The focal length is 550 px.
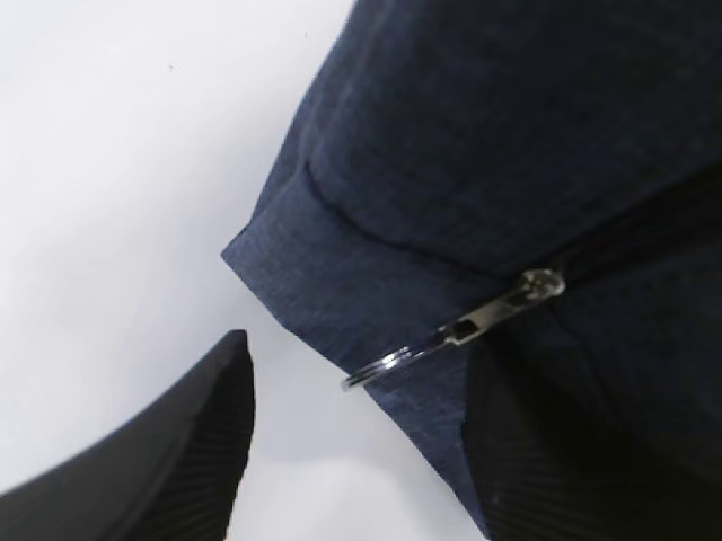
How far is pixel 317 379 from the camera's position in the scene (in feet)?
0.59

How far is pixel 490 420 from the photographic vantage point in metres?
0.10

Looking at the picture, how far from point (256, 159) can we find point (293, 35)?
5.8 centimetres

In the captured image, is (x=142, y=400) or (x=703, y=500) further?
(x=142, y=400)

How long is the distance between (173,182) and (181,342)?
0.184 feet

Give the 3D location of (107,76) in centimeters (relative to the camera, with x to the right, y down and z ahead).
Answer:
(-9.2, -6.3, 20.1)

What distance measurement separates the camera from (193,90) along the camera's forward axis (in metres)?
0.20

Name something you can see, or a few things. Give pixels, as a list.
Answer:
- bag (531, 147)

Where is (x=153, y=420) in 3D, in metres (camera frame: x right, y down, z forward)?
(-0.031, 0.025, 0.082)

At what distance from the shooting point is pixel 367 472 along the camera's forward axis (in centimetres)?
17.3

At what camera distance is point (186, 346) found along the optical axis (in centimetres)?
17.5

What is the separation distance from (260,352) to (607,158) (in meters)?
0.14

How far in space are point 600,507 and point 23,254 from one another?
0.584ft

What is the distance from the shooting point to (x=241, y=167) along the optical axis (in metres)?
0.20

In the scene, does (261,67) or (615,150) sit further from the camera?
(261,67)

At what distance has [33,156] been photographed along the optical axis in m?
0.19

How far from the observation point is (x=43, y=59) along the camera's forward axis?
0.20 meters
